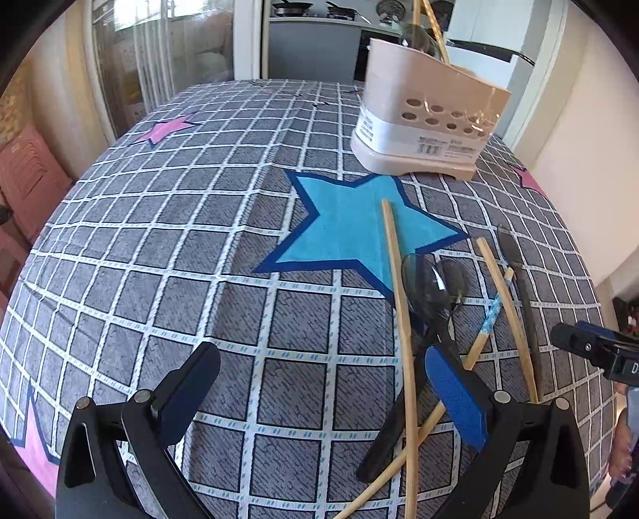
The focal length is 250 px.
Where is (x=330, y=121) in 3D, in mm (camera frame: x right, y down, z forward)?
(11, -210, 294)

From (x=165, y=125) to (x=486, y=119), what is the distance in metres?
0.441

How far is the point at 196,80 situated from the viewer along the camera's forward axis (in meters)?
0.498

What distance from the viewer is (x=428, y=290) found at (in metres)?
0.152

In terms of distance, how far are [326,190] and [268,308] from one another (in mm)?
116

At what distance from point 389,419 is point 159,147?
1.226ft

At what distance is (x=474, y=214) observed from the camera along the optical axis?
0.214 metres

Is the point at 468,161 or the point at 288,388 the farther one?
the point at 468,161

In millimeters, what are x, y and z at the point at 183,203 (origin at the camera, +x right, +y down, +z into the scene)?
(-122, -61, 185)

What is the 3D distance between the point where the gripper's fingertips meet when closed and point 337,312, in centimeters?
2.1

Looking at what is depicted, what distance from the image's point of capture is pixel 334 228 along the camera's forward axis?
182 millimetres

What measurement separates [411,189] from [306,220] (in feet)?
0.376

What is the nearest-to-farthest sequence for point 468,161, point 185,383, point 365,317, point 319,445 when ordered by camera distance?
point 185,383 < point 319,445 < point 365,317 < point 468,161

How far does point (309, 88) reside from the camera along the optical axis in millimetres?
392

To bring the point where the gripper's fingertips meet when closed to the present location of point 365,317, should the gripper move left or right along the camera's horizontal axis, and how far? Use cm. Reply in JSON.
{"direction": "right", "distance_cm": 2.6}

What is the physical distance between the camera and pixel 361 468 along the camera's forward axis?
3.79 inches

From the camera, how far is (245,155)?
230mm

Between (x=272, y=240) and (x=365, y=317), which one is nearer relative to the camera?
(x=365, y=317)

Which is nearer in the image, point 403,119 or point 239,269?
point 239,269

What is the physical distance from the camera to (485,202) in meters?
0.229

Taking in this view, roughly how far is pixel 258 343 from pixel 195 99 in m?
0.496

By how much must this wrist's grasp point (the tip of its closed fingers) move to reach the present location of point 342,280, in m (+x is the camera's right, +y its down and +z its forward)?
(0.013, -0.030, 0.028)

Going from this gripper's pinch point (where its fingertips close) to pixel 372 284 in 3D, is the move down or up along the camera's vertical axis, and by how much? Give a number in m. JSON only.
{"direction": "up", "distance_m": 0.028}

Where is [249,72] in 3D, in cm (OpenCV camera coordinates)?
(-18.0, -49.1, 43.5)

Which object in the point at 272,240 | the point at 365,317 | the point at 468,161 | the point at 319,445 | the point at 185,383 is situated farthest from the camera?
the point at 468,161

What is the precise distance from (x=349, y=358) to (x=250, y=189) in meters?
0.158

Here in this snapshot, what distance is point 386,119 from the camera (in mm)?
184
